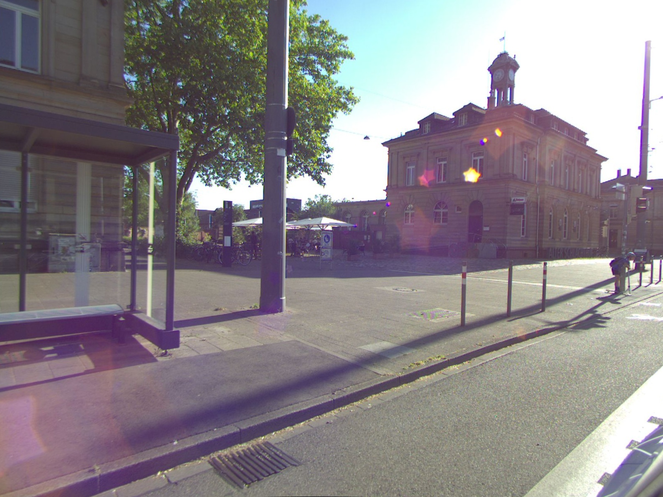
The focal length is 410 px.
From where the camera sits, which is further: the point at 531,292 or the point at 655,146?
the point at 655,146

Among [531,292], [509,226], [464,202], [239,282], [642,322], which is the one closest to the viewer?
[642,322]

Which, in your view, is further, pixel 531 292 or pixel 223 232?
pixel 223 232

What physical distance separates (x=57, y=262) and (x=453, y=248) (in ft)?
90.6

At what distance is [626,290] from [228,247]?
14.3m

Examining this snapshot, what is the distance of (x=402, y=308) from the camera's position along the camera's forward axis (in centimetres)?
842

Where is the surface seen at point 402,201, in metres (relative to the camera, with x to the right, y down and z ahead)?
(6.66, -4.28, 38.81)

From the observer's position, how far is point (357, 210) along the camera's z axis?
5098 centimetres

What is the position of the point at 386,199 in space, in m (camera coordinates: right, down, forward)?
(5.36, -4.55, 40.14)

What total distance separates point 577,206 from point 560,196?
3.89m

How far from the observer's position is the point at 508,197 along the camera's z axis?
31.3 metres

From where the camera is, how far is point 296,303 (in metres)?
8.38

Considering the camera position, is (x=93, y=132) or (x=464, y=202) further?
(x=464, y=202)

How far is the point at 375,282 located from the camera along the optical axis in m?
13.4

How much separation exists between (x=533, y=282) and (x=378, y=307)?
967cm

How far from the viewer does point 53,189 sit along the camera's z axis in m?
11.7

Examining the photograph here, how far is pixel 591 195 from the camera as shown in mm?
41008

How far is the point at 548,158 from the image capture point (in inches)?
1351

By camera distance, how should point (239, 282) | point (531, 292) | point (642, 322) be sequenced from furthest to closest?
point (531, 292)
point (239, 282)
point (642, 322)

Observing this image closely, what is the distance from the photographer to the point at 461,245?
106 feet

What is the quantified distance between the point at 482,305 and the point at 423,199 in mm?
28492

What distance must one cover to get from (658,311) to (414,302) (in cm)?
564

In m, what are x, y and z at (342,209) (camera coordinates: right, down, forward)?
(1.31, -4.87, 53.12)
